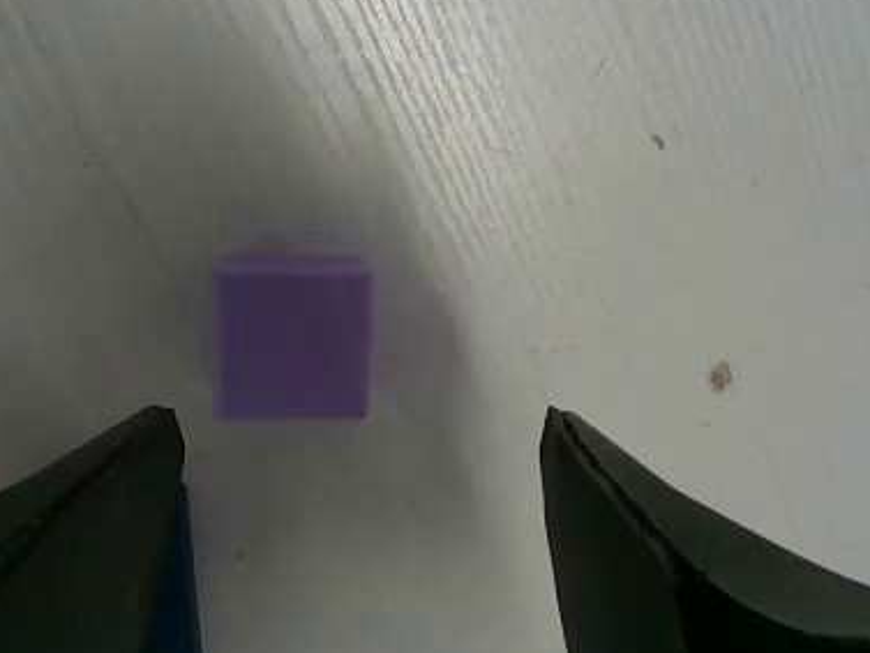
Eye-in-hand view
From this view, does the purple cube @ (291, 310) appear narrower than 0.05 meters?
yep
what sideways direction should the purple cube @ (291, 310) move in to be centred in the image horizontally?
right
